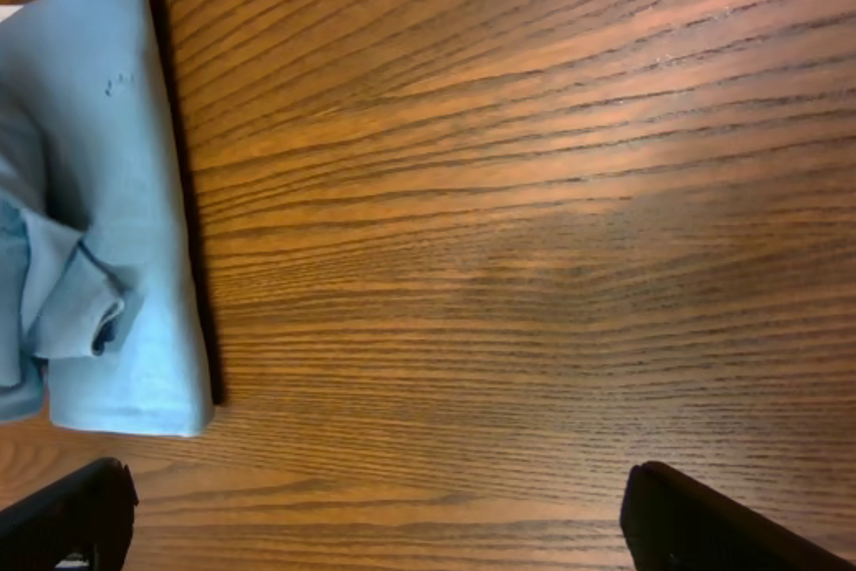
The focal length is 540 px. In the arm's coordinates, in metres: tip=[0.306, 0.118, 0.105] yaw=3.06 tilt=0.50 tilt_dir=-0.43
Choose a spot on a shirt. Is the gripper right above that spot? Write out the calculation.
Shirt: at (50, 245)
Going straight down, the gripper lands at: (525, 315)
Offset right in the picture ≈ -0.200 m
Offset up in the picture ≈ 0.016 m
Picture right, in the arm's axes = (cos(yaw), sin(yaw)) = (cos(3.06), sin(3.06)) = (-0.997, 0.082)
Picture up, in the arm's axes = (-sin(yaw), cos(yaw)) = (-0.082, -0.997)
Move = offset right * picture right + offset up * picture up = -0.200 * (-0.997, 0.082) + 0.016 * (-0.082, -0.997) = (0.198, -0.032) m
Goal = tip + move = (0.306, 0.118) + (0.198, -0.032) = (0.504, 0.086) m
Length of the move = sqrt(0.198^2 + (-0.032)^2) = 0.201 m
Lined up (within 0.02 m)? 0.201 >= 0.02, so no
